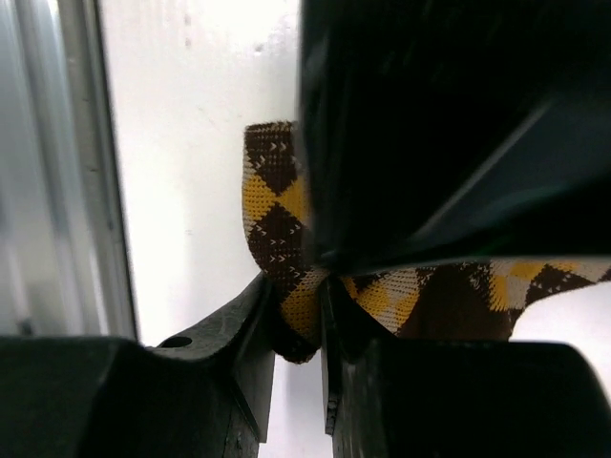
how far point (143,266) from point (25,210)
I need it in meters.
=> 0.058 metres.
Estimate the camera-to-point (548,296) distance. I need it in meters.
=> 0.146 metres.
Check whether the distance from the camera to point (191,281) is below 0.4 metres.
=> Yes.
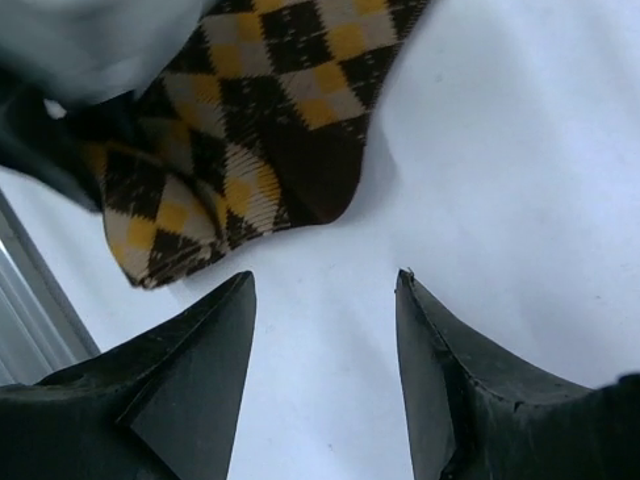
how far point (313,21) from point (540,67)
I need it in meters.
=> 0.088 metres.
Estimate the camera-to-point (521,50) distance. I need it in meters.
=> 0.186 metres.
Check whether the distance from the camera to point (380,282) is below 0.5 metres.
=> Yes.
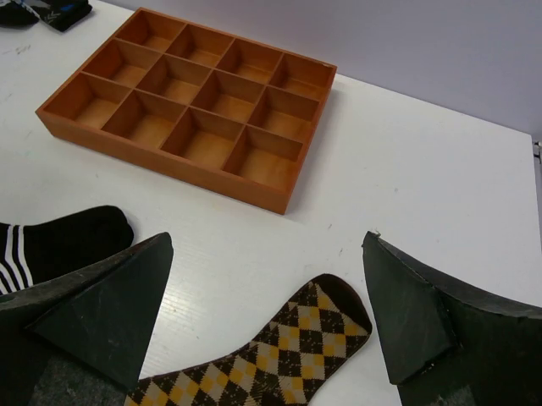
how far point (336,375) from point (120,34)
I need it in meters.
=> 0.572 metres.
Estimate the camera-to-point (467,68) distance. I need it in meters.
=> 0.510 metres.
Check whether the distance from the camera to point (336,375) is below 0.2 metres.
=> No.
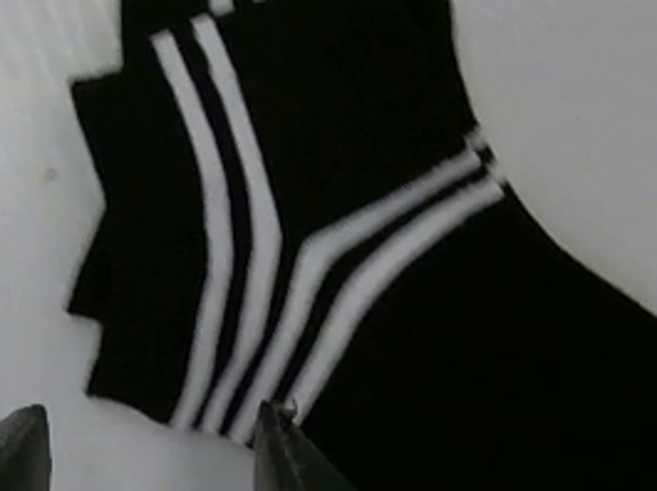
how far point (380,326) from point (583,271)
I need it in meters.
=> 0.045 metres.
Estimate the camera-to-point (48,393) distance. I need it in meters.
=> 0.208 metres.
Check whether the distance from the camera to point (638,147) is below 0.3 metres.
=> Yes.
